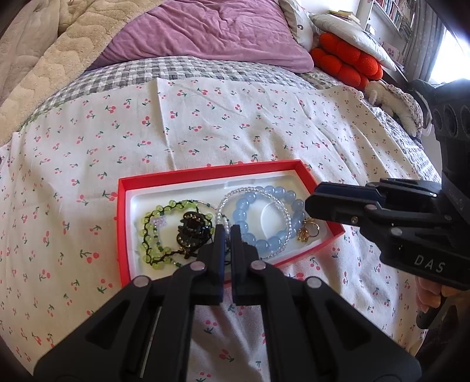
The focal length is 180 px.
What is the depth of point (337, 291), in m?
0.141
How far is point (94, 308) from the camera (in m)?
0.092
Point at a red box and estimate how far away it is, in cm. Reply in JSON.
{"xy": [205, 172], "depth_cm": 15.1}
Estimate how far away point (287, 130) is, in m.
0.273
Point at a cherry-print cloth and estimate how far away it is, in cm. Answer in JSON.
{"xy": [235, 123], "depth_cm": 27.4}
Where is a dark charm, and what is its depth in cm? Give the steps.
Pixel: (191, 226)
Endpoints: (179, 245), (206, 216)
Size in pixels = √((206 - 179)² + (245 - 216)²) = 40 px
Real size ≈ 2.7 cm
Depth = focal length · real size / size in pixels = 180 · 2.7 / 40 = 12.2 cm
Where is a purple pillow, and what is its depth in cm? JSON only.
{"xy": [205, 35], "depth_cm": 39.6}
